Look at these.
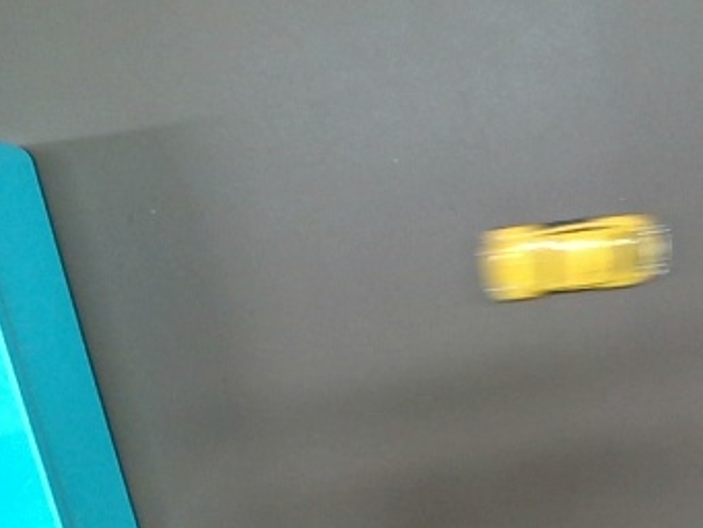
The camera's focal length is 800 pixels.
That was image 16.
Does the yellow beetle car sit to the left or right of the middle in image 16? right
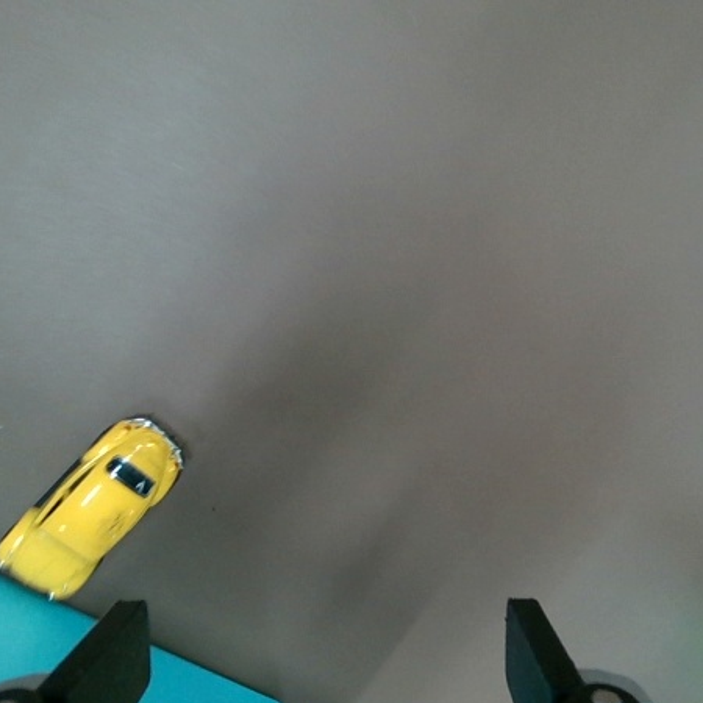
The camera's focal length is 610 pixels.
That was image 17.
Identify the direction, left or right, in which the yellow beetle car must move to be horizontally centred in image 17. right
